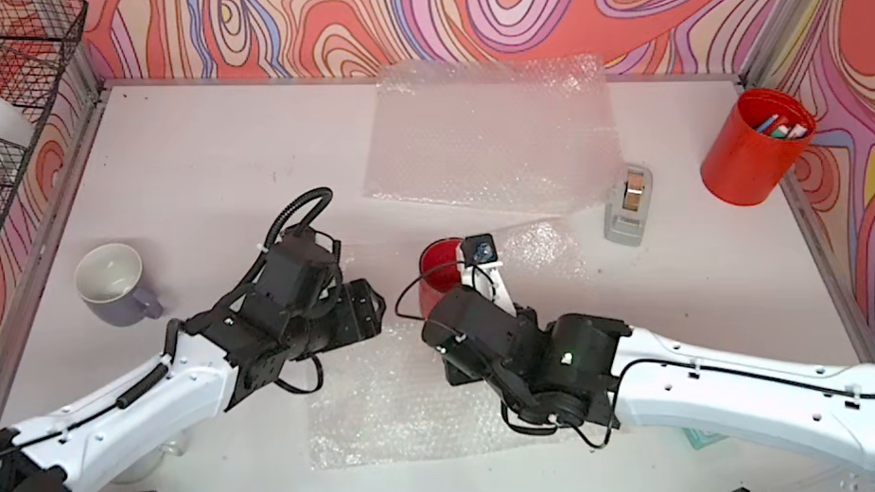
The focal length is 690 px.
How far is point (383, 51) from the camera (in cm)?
122.8
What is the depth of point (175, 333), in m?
0.585
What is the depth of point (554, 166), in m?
1.087
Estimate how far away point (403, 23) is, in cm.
118.0
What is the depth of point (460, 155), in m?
1.118
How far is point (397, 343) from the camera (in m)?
0.925
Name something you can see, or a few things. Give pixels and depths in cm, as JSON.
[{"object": "red pen holder cup", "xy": [751, 158], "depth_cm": 98.8}, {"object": "flat bubble wrap sheet stack", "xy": [541, 127], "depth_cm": 114.7}, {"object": "lavender ceramic mug", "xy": [116, 297], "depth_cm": 87.3}]
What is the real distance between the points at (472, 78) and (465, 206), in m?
0.275
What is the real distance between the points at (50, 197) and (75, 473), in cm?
77.9
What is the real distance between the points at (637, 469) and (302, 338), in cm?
44.6
